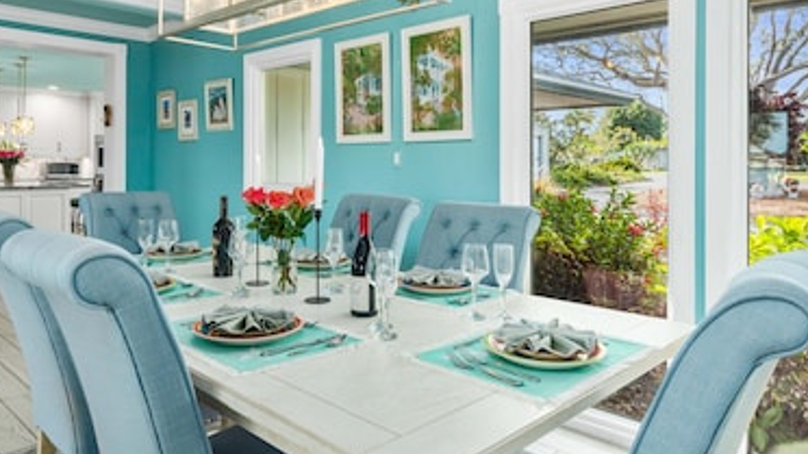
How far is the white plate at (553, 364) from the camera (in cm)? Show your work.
Edges: (485, 346), (606, 353)
True size ≈ 27.7 cm
Size in pixels = √((606 - 485)² + (353 - 346)²) = 121 px
Focal length ≈ 620 px
Distance from the camera = focal length · true size / size in pixels = 620 · 27.7 / 121 = 141.9 cm
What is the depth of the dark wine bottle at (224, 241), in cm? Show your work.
Edges: (223, 195), (222, 278)
True size ≈ 32.7 cm
Size in pixels = √((223 - 222)² + (278 - 195)²) = 83 px
Distance from the camera = focal length · true size / size in pixels = 620 · 32.7 / 83 = 244.3 cm
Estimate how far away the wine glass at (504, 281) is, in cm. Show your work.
Edges: (503, 243), (503, 320)
True size ≈ 22.0 cm
Size in pixels = 320 - 243 = 77 px
Distance from the camera = focal length · true size / size in pixels = 620 · 22.0 / 77 = 177.1 cm
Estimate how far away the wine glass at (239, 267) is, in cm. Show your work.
Edges: (240, 226), (240, 300)
True size ≈ 28.0 cm
Size in pixels = 300 - 226 = 74 px
Distance from the camera = focal length · true size / size in pixels = 620 · 28.0 / 74 = 234.6 cm
